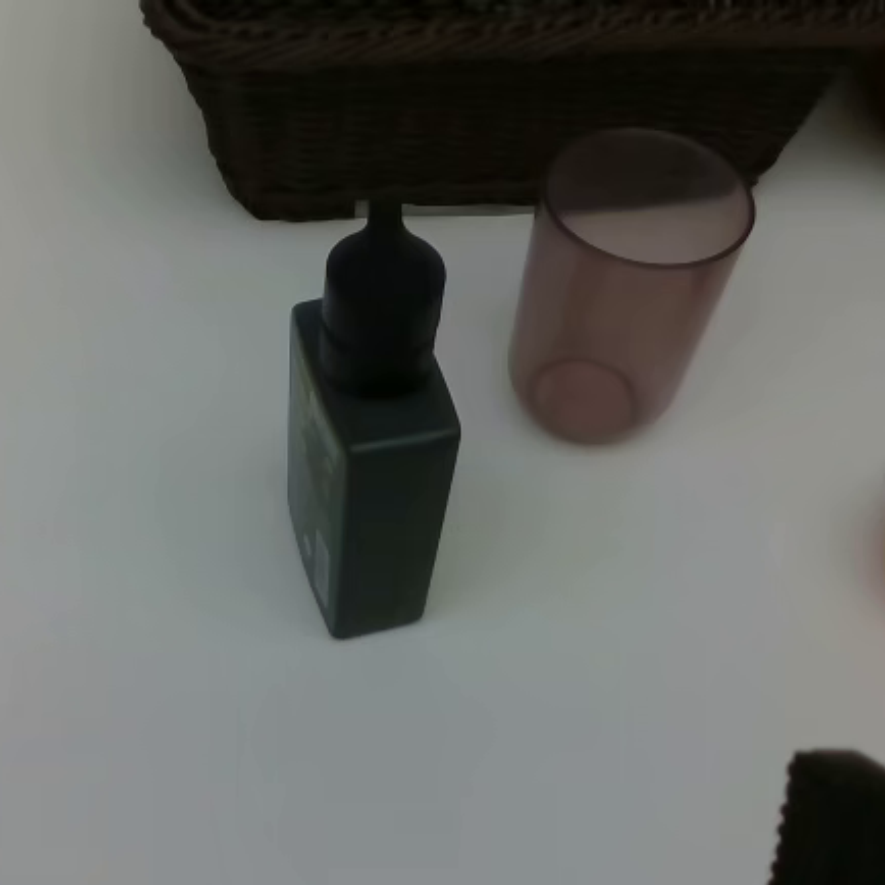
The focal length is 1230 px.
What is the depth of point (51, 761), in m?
0.381
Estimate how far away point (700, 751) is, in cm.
39.5
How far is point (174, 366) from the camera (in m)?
0.481
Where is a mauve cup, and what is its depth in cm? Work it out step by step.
Location: (643, 223)
Opposite edges: (545, 428), (678, 137)
Span in the image = √((678 − 545)² + (428 − 137)²) = 320 px
True span ≈ 11.1 cm
Distance = focal length × true span / span in the image = 1230 × 11.1 / 320 = 42.7 cm
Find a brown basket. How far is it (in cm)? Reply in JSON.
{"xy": [402, 100], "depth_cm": 46.8}
